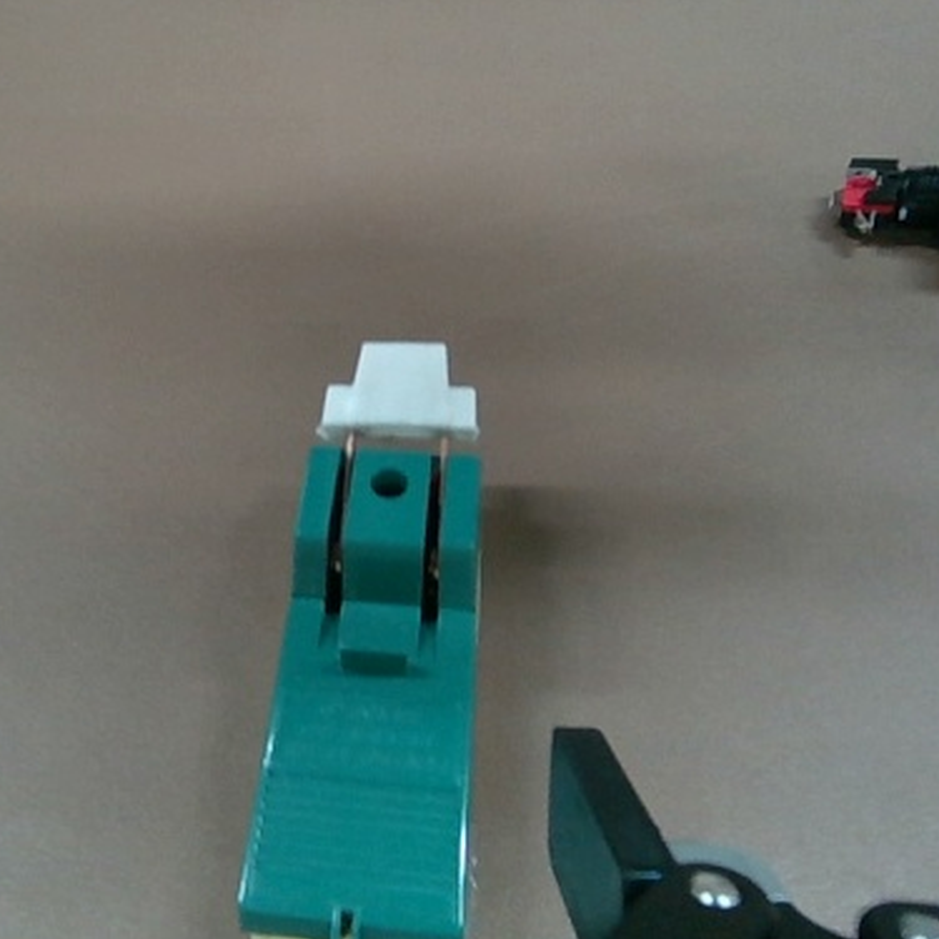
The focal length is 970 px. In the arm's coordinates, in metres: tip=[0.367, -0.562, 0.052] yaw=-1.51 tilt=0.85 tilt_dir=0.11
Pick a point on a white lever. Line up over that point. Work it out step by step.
White lever: pixel (401, 391)
Spot straight below the gripper: (286, 849)
Gap right in the picture: about 0.029 m
Gap up in the picture: about 0.102 m
Picture right, in the arm's axes = (cos(yaw), sin(yaw)) = (cos(-1.51), sin(-1.51)) = (0.061, -0.998)
Picture up, in the arm's axes = (-sin(yaw), cos(yaw)) = (0.998, 0.061)
Move = gap right * picture right + gap up * picture up = 0.029 * (0.061, -0.998) + 0.102 * (0.998, 0.061) = (0.104, -0.023) m
Target = tip + move = (0.367, -0.562) + (0.104, -0.023) = (0.471, -0.585) m
Distance to move = sqrt(0.104^2 + (-0.023)^2) = 0.107 m
Lined up already (within 0.02 m)? 0.107 >= 0.02, so no
